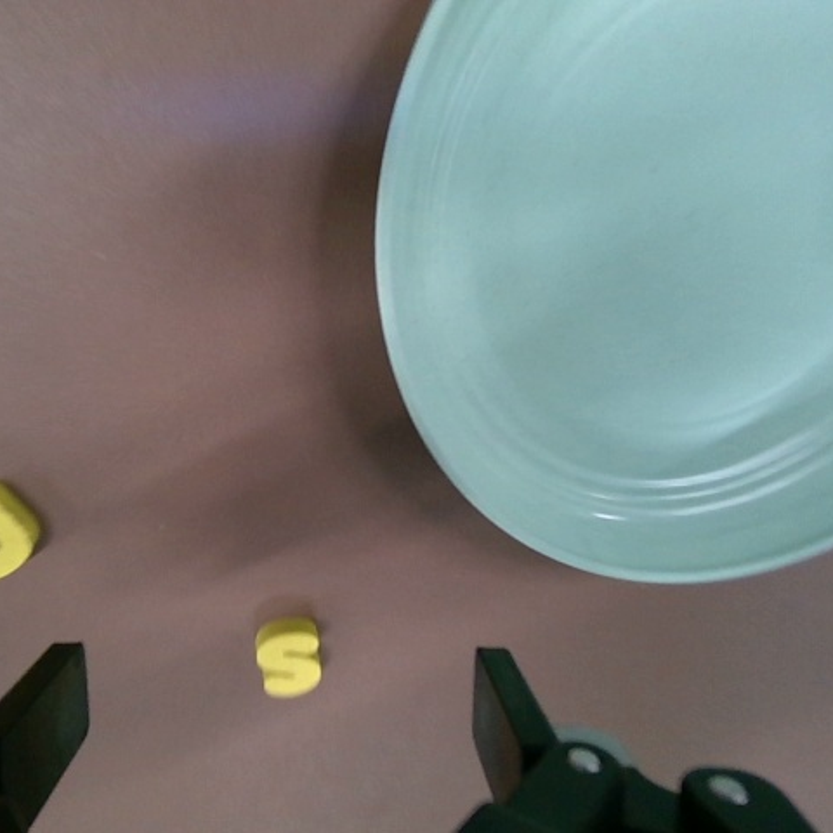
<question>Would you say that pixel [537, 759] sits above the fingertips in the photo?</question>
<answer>no</answer>
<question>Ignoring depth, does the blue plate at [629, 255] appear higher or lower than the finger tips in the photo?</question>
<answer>higher</answer>
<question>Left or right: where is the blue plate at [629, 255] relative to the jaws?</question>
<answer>right</answer>
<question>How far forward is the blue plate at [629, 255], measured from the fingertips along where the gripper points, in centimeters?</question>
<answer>2.7</answer>
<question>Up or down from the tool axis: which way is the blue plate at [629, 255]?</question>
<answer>up</answer>
